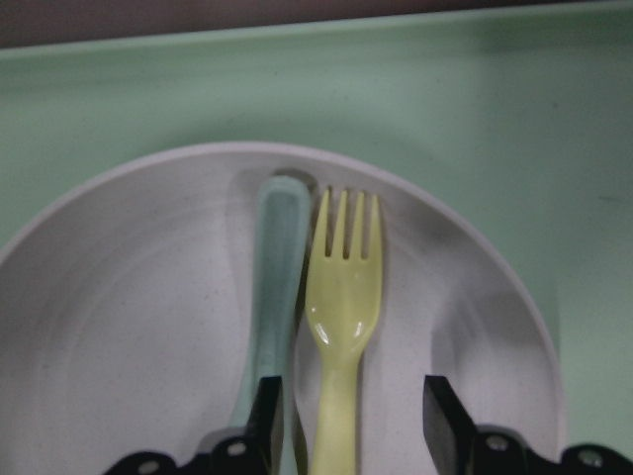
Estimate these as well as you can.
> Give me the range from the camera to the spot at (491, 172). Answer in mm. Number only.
156
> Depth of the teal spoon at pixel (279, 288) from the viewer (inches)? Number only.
5.9
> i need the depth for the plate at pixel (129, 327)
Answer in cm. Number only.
15.8
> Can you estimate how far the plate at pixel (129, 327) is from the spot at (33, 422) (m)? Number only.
0.046
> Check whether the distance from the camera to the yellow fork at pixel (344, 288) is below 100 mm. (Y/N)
N
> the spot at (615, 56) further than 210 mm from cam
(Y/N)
N
